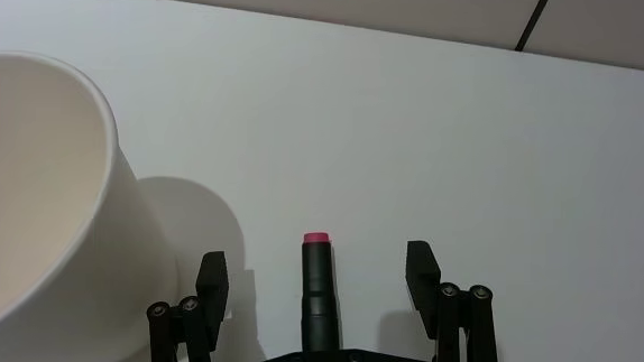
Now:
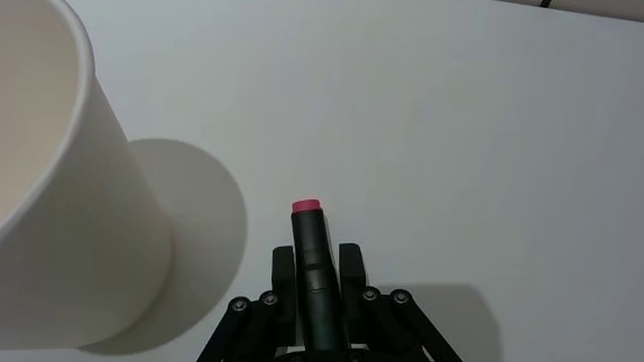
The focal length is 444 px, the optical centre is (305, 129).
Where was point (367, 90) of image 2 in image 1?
[355, 129]
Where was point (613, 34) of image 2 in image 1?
[581, 76]
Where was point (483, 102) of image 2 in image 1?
[460, 140]
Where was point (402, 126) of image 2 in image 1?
[386, 162]
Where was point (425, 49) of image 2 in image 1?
[409, 91]
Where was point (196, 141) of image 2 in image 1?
[199, 177]
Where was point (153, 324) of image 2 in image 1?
hidden
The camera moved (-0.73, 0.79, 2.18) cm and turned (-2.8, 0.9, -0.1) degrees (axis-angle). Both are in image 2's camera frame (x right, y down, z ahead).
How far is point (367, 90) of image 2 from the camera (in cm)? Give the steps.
Match in image 1: (355, 129)
Lens distortion: small
Without the rotation = (355, 129) rotated by (2.8, -0.9, 0.1) degrees = (348, 107)
Disparity in x = 348 - 367 = -19 px
Pixels from centre = 348 - 305 = 43 px
Depth = (focal length * move right - pixels from centre * move ahead) / disparity = (444 * (-0.73) - 43 * 2.18) / (-19) = (-324.12 - 93.74) / (-19) = -417.86 / (-19) = 22.0 cm
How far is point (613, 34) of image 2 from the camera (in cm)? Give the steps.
Match in image 1: (581, 76)
Lens distortion: small
Without the rotation = (581, 76) rotated by (2.8, -0.9, 0.1) degrees = (573, 55)
Disparity in x = 573 - 613 = -40 px
Pixels from centre = 573 - 305 = 268 px
Depth = (focal length * move right - pixels from centre * move ahead) / disparity = (444 * (-0.73) - 268 * 2.18) / (-40) = (-324.12 - 584.24) / (-40) = -908.36 / (-40) = 22.7 cm
